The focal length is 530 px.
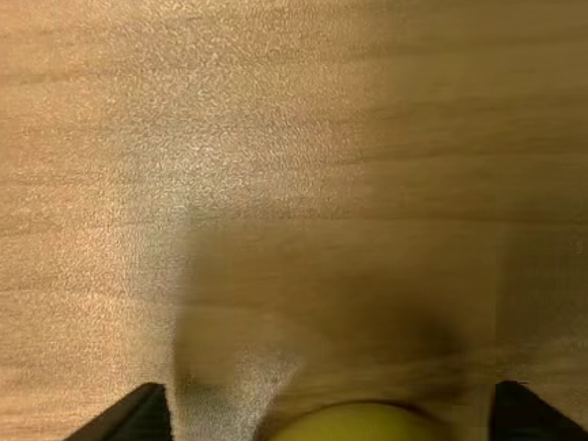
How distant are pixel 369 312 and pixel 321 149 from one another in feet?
0.101

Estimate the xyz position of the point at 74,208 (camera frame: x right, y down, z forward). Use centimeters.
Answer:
(-3.8, -0.2, 9.6)

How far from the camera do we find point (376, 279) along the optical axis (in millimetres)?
94

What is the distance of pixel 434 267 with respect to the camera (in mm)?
93

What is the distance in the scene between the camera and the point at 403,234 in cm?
9.2

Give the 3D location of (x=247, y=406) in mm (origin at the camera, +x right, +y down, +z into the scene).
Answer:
(-9, 36, 103)

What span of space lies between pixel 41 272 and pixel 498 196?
0.083 metres

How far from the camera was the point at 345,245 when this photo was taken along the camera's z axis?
0.306 feet

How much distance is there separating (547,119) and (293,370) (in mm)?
63

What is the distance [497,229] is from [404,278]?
1.8 centimetres

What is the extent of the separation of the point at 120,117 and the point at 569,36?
74 mm

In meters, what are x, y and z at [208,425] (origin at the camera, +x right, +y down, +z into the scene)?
(-0.017, 0.040, 0.104)

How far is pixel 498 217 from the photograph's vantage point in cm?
9.0

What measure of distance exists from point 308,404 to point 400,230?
0.038m

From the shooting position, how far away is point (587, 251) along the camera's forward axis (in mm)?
90

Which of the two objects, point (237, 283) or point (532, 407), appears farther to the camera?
point (237, 283)

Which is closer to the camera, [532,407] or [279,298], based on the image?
[532,407]

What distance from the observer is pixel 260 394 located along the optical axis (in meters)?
0.102

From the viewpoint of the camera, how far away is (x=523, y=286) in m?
0.092

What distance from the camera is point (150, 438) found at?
3.45 inches
